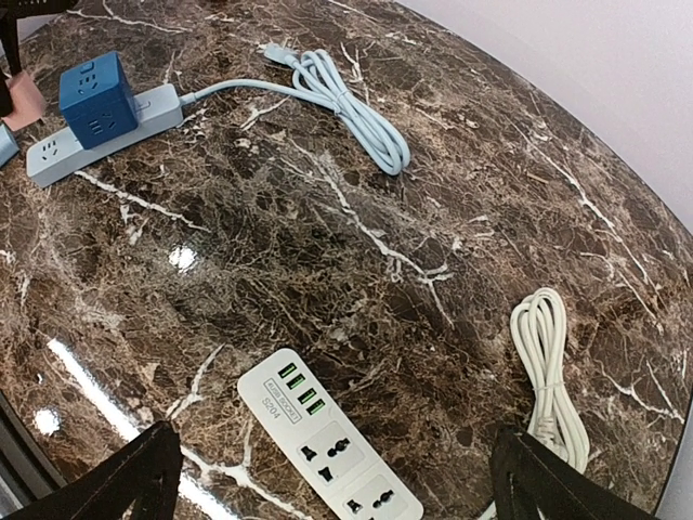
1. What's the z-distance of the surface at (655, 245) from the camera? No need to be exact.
Roughly 38 centimetres.
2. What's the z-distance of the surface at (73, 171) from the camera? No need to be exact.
Roughly 30 centimetres.
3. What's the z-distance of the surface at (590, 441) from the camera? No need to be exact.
Roughly 27 centimetres.
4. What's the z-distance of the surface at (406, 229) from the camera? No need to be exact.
Roughly 33 centimetres.
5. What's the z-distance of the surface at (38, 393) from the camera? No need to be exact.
Roughly 23 centimetres.
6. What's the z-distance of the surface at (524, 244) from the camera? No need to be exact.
Roughly 34 centimetres.
